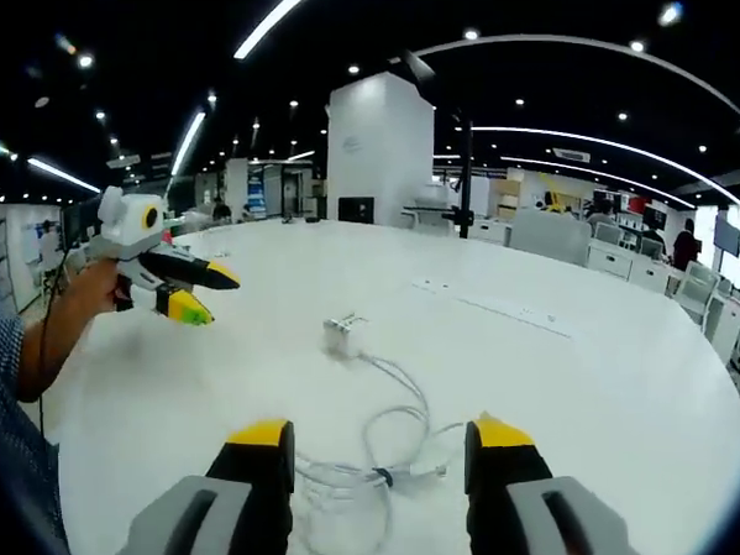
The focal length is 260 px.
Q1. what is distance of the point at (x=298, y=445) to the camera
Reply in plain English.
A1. The range from the camera to the point at (x=298, y=445) is 15.9 centimetres.

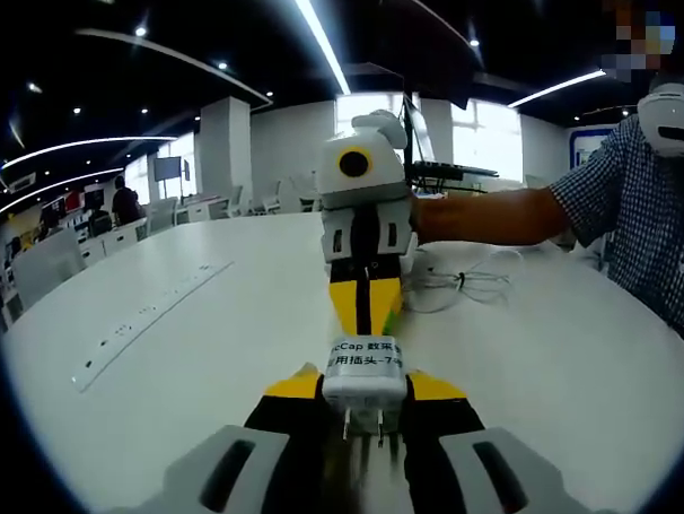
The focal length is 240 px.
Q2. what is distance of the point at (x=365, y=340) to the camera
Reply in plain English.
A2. The range from the camera to the point at (x=365, y=340) is 10.7 centimetres.

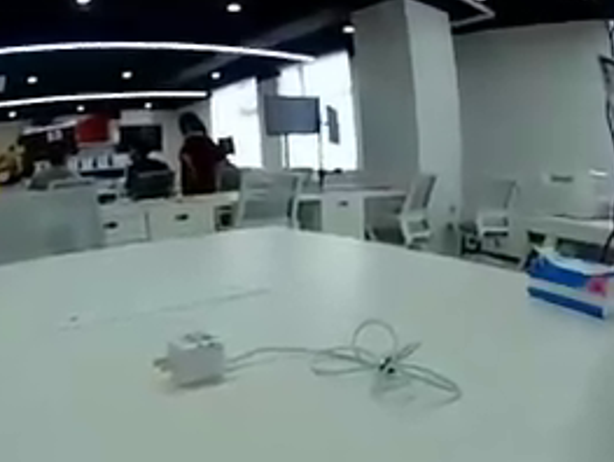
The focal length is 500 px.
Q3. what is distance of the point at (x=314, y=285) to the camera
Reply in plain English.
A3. The range from the camera to the point at (x=314, y=285) is 73.7 centimetres.

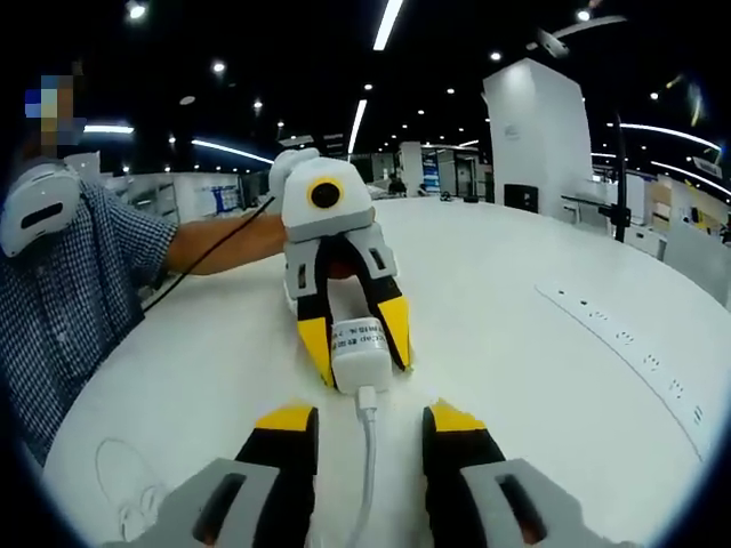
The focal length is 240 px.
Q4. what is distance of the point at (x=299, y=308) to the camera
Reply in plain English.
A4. The range from the camera to the point at (x=299, y=308) is 17.8 centimetres.

